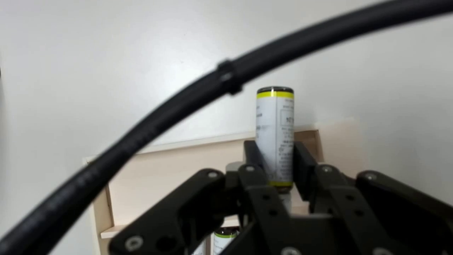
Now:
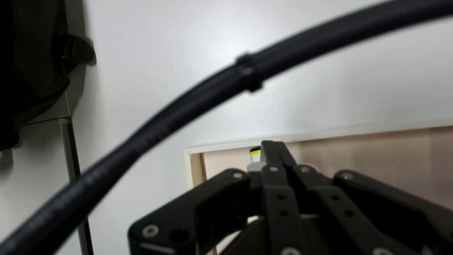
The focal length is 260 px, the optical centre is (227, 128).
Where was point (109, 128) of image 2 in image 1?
[13, 141]
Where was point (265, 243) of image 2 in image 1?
on the gripper
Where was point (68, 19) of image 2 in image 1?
out of view
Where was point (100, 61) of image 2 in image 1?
[5, 75]
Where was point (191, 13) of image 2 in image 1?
[95, 36]
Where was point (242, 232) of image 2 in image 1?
on the gripper
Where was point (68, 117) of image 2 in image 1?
out of view
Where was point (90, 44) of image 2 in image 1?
out of view
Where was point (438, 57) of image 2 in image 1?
[286, 81]
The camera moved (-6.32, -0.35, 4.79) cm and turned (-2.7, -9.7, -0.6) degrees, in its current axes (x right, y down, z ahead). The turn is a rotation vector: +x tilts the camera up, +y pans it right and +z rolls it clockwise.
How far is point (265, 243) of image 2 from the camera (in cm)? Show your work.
In image 1: it moves with the camera, so can't triangulate
Depth: about 7.9 cm
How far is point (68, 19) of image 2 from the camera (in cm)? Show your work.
In image 1: out of view, so can't triangulate
Depth: about 31.9 cm
